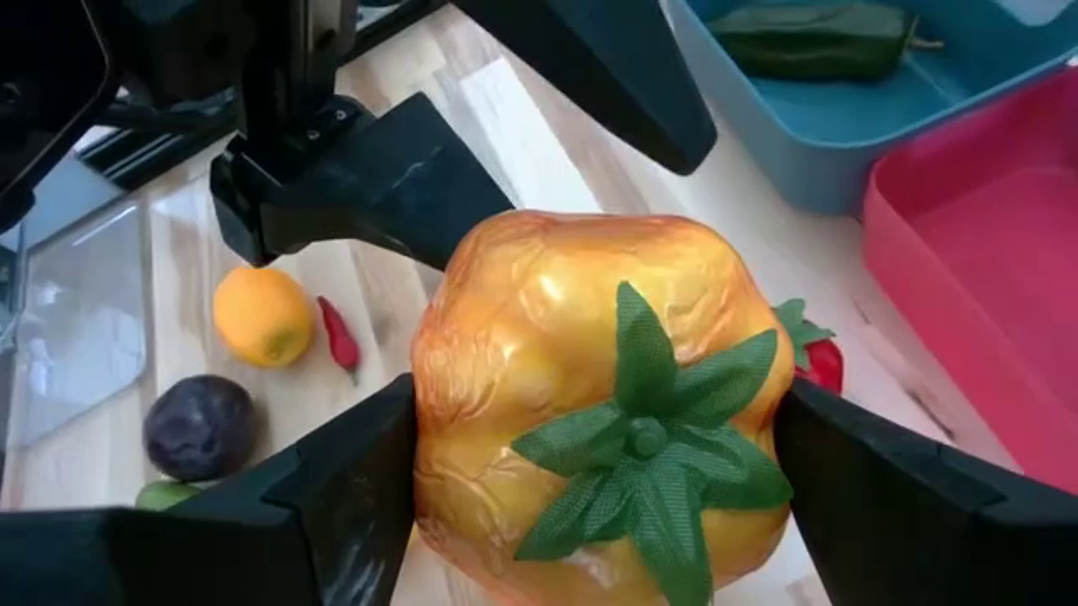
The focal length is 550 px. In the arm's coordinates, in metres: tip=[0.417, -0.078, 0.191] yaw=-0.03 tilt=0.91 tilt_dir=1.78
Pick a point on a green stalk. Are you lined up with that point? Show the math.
Green stalk: at (649, 428)
Spot straight below the gripper: (600, 398)
Error right in the image ≈ 0.011 m
Error up in the image ≈ -0.013 m
Image right, in the arm's axes = (cos(yaw), sin(yaw)) = (cos(-0.03), sin(-0.03)) = (1.000, -0.030)
Image up, in the arm's axes = (-sin(yaw), cos(yaw)) = (0.030, 1.000)
Move = error right × image right + error up × image up = 0.011 × (1.000, -0.030) + (-0.013) × (0.030, 1.000) = (0.011, -0.013) m
Target = tip + move = (0.417, -0.078) + (0.011, -0.013) = (0.428, -0.091) m
Length of the move = √(0.011² + (-0.013)²) = 0.017 m
Lined up (within 0.02 m)? 0.017 < 0.02, so yes
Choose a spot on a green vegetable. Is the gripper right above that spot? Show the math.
Green vegetable: at (816, 39)
Spot straight below the gripper: (600, 398)
Error right in the image ≈ 0.114 m
Error up in the image ≈ 0.267 m
Image right, in the arm's axes = (cos(yaw), sin(yaw)) = (cos(-0.03), sin(-0.03)) = (1.000, -0.030)
Image up, in the arm's axes = (-sin(yaw), cos(yaw)) = (0.030, 1.000)
Move = error right × image right + error up × image up = 0.114 × (1.000, -0.030) + 0.267 × (0.030, 1.000) = (0.122, 0.264) m
Target = tip + move = (0.417, -0.078) + (0.122, 0.264) = (0.539, 0.186) m
Length of the move = √(0.122² + 0.264²) = 0.291 m
Lined up (within 0.02 m)? 0.291 ≥ 0.02, so no
